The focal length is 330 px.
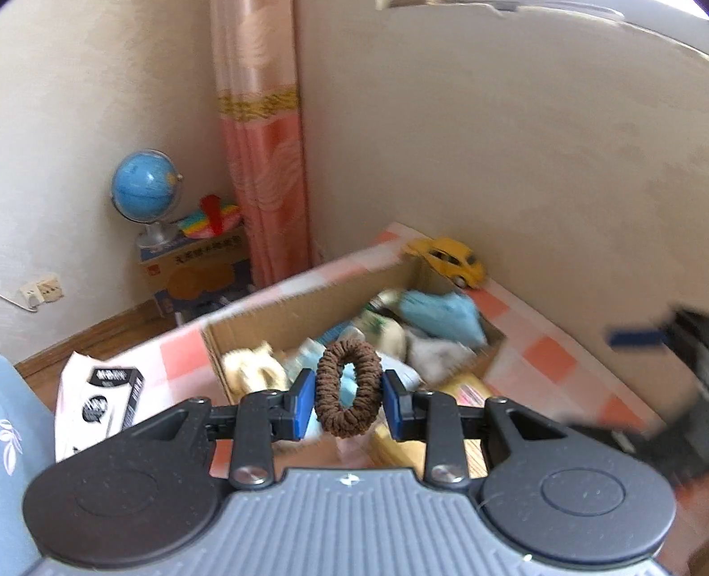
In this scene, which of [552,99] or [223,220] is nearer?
[552,99]

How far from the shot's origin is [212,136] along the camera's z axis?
94.5 cm

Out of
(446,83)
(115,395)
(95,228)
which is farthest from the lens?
(95,228)

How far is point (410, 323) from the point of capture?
1.031 ft

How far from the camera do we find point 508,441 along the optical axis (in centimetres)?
6.9

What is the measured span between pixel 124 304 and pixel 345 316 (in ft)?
3.588

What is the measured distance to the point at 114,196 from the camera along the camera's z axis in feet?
2.398

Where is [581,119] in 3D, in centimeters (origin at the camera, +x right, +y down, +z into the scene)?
(23.0, -17.2, 24.7)

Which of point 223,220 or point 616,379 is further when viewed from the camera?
point 223,220

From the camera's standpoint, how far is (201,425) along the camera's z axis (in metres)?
0.078

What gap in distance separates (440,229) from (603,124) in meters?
0.295

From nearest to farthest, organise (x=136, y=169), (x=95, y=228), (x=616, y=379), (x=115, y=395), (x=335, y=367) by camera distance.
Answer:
(x=335, y=367) < (x=115, y=395) < (x=616, y=379) < (x=136, y=169) < (x=95, y=228)

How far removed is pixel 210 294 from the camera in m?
0.971

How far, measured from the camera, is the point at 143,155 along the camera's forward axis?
0.726m

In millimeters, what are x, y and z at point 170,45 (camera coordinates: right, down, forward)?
(-551, -742, 691)

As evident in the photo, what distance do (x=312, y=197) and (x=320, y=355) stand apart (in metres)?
0.602

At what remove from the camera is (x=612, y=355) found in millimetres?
298

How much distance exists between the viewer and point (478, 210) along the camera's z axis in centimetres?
41.5

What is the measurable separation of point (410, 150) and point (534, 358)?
0.346 m

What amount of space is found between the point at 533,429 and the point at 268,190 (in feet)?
2.470

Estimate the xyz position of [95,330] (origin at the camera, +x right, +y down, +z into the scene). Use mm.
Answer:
(-979, 152, 975)

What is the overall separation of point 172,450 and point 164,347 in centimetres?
32.2

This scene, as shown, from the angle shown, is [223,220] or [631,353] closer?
[631,353]
